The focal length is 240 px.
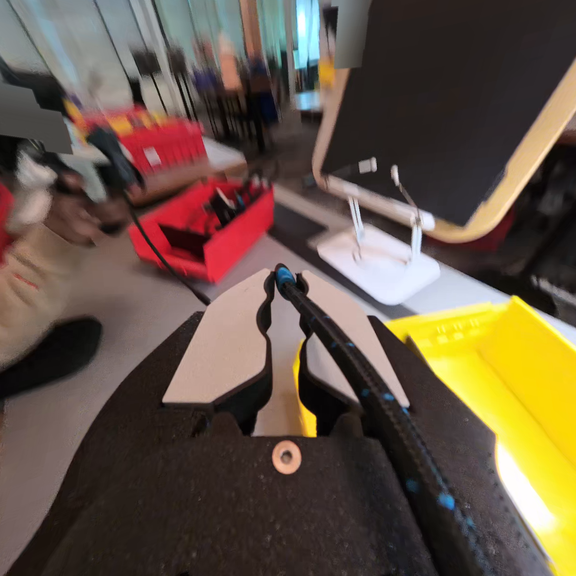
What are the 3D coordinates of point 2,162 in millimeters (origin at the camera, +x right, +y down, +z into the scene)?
(-2610, -1148, 2209)

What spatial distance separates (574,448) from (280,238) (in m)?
0.578

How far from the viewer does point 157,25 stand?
428.0cm

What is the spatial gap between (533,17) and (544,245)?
1.111 meters

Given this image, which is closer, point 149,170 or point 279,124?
point 149,170

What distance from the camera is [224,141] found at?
3.942 metres

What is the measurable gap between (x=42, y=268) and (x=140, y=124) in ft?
3.400

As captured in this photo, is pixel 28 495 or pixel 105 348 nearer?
pixel 28 495

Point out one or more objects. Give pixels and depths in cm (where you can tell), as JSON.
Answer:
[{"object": "red bin", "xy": [205, 230]}, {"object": "HDMI cable", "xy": [336, 340]}, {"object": "thin black cord", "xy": [162, 259]}, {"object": "white stand", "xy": [373, 261], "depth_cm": 51.4}]

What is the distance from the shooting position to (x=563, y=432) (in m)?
0.268

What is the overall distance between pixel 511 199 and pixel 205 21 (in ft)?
22.766

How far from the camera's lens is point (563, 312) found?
118.9 cm

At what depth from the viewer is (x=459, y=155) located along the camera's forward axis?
30.5cm

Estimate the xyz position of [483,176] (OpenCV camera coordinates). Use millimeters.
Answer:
(235, -133, 290)

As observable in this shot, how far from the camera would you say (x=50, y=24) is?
387.4 centimetres

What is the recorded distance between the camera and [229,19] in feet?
14.310

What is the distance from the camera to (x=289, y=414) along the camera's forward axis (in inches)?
12.86

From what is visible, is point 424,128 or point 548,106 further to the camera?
point 424,128
